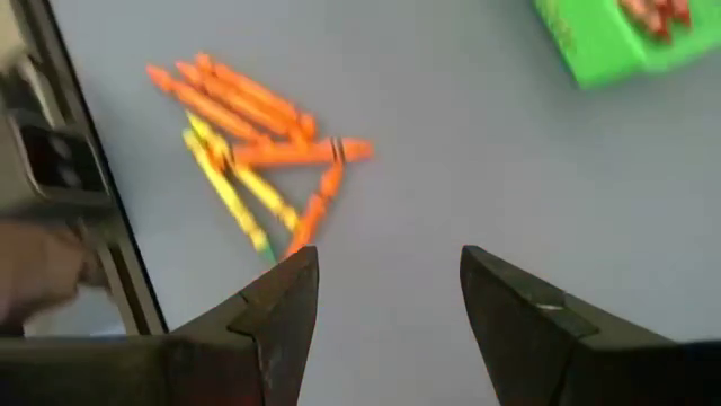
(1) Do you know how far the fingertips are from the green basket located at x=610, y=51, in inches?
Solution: 6.5 inches
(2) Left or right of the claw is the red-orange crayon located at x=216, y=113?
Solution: left
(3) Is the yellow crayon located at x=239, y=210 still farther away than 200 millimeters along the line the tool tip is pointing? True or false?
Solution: false
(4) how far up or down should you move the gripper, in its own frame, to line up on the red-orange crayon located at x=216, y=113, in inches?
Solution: up by 1.1 inches
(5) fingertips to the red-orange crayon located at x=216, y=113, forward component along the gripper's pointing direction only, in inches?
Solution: 5.0 inches
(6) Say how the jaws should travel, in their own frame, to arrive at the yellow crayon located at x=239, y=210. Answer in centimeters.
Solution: left by 7.8 centimeters, down by 2.2 centimeters, forward by 9.6 centimeters
